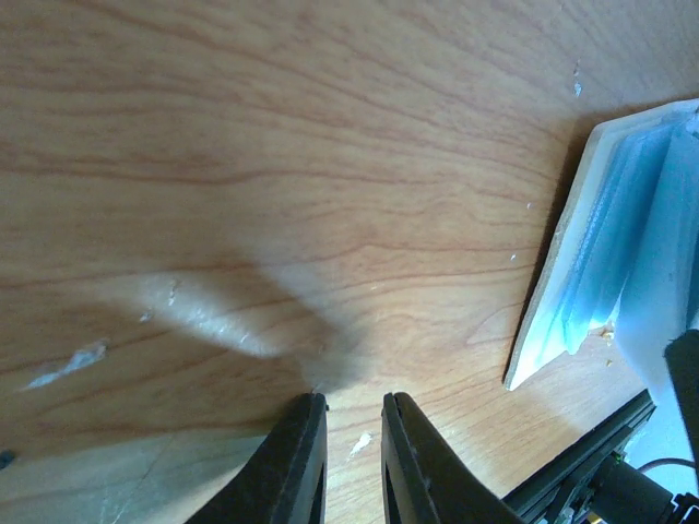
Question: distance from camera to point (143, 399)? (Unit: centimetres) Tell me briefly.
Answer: It's 6.7cm away.

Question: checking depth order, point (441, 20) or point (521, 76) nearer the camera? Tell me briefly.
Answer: Point (441, 20), it seems.

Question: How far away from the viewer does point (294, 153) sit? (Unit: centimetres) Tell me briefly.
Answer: It's roughly 6.7cm from the lens.

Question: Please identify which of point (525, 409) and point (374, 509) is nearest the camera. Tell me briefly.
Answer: Pretty sure it's point (374, 509).

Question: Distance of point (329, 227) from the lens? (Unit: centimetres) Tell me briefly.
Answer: It's roughly 7.8cm from the lens.

